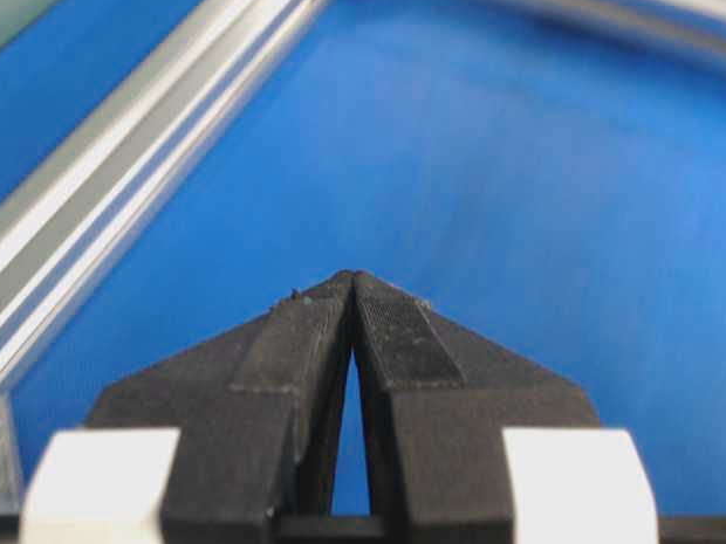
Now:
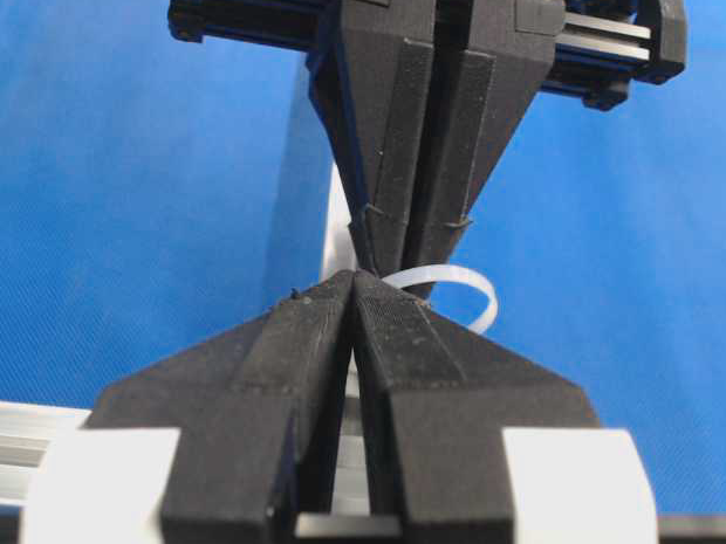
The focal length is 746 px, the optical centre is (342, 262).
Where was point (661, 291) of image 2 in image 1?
out of view
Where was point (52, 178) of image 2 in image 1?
hidden
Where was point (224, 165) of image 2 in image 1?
[694, 398]
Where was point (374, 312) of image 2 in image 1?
on the gripper
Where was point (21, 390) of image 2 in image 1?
out of view
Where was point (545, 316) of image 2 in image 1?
out of view
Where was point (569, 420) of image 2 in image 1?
on the gripper
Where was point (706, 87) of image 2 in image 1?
out of view
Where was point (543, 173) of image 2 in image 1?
out of view
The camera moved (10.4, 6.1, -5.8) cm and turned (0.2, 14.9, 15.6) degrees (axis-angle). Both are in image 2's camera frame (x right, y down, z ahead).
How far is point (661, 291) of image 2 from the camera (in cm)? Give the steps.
In image 1: out of view, so can't triangulate
Depth ≈ 29.3 cm
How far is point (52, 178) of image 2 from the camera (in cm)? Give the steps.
In image 1: hidden, so can't triangulate
Depth ≈ 29.8 cm
